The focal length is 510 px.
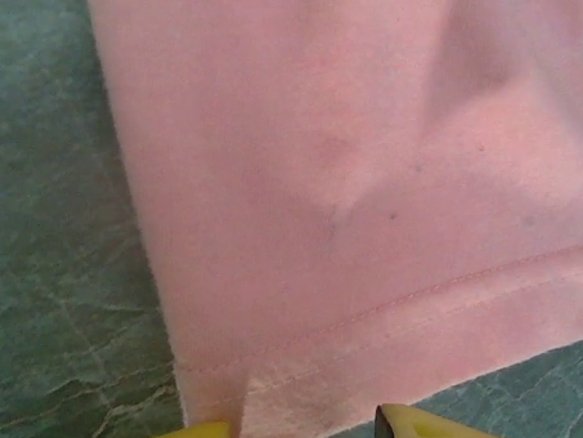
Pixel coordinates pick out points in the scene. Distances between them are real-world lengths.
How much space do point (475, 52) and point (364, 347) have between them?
6.4cm

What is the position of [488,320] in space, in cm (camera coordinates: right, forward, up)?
(4.4, 11.2, -2.3)

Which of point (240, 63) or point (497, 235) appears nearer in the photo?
point (240, 63)

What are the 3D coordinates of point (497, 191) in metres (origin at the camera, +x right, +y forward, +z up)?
(0.045, 0.111, 0.006)

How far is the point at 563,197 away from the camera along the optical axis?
0.115 meters

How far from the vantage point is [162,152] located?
0.283ft

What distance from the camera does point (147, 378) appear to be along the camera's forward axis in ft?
0.306

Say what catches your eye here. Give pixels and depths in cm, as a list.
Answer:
- pink t-shirt (381, 166): 10.0 cm

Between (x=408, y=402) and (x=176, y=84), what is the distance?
8.0cm

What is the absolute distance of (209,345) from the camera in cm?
9.3

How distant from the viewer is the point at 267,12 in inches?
3.52

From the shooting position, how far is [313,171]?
9.5cm

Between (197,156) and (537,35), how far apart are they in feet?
0.255

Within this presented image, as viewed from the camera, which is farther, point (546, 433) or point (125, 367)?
point (546, 433)

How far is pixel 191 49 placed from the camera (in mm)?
86

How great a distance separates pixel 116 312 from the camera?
89mm

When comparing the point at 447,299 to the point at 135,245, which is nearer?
the point at 135,245

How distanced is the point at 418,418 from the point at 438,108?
0.196 feet
